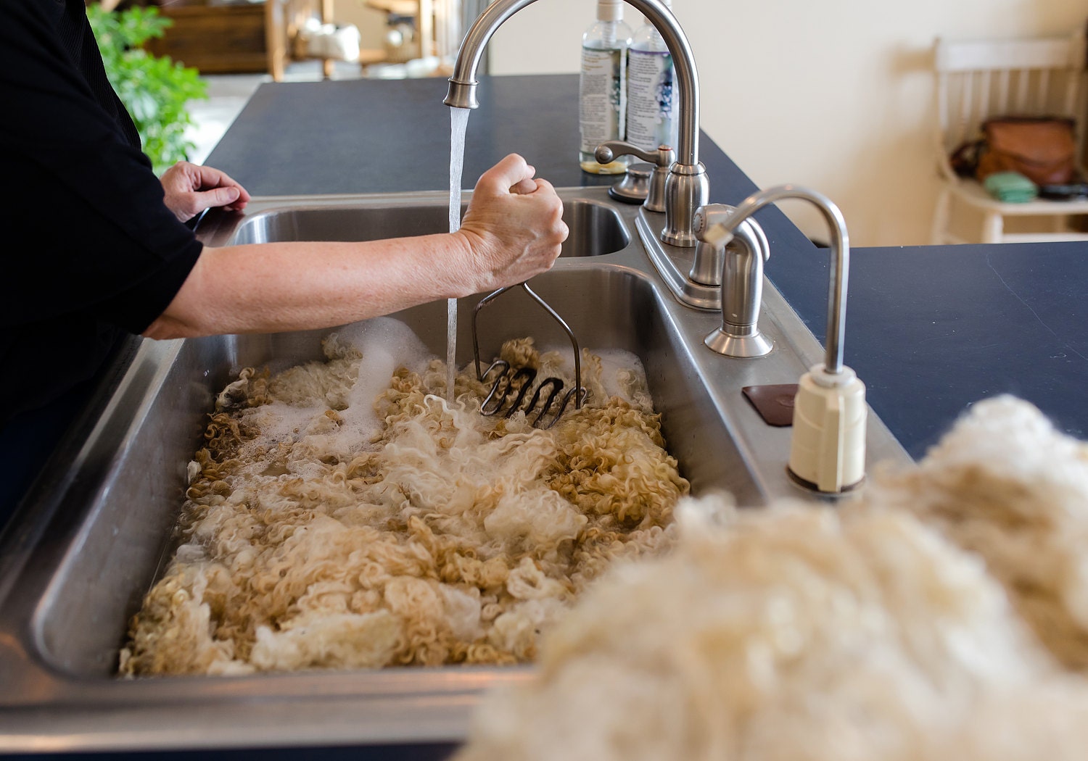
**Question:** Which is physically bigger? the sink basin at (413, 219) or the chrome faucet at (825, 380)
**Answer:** The sink basin

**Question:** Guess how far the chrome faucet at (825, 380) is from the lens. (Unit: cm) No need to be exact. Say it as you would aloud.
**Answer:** Eighty-eight centimetres

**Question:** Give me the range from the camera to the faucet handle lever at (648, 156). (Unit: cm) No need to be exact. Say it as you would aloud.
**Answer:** One hundred thirty-two centimetres

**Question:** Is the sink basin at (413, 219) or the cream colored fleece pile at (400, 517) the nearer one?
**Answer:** The cream colored fleece pile

